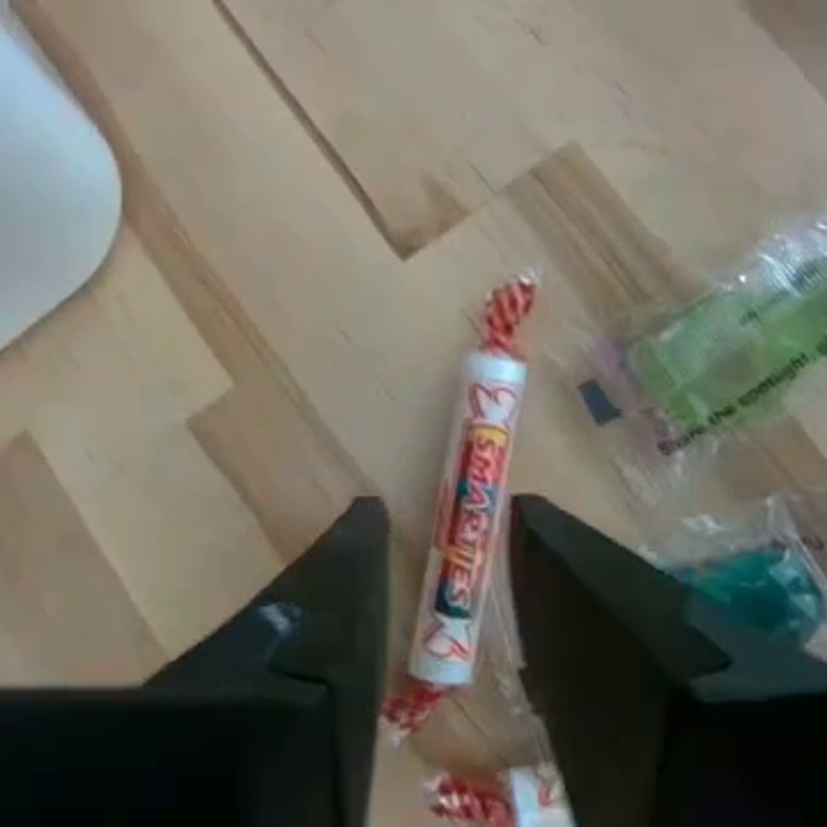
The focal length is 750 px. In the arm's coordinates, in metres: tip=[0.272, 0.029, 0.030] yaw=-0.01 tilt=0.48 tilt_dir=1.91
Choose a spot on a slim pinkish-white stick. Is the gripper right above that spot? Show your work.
Slim pinkish-white stick: at (474, 540)
Going straight down, the gripper lands at: (481, 520)
Gap right in the image ≈ -0.001 m
Gap up in the image ≈ -0.003 m
Image right, in the arm's axes = (cos(yaw), sin(yaw)) = (cos(-0.01), sin(-0.01)) = (1.000, -0.010)
Image up, in the arm's axes = (-sin(yaw), cos(yaw)) = (0.010, 1.000)
Move = gap right × image right + gap up × image up = -0.001 × (1.000, -0.010) + (-0.003) × (0.010, 1.000) = (-0.001, -0.003) m
Goal = tip + move = (0.272, 0.029) + (-0.001, -0.003) = (0.271, 0.026) m
Distance to move = √((-0.001)² + (-0.003)²) = 0.003 m
Lined up (within 0.02 m)? 0.003 < 0.02, so yes
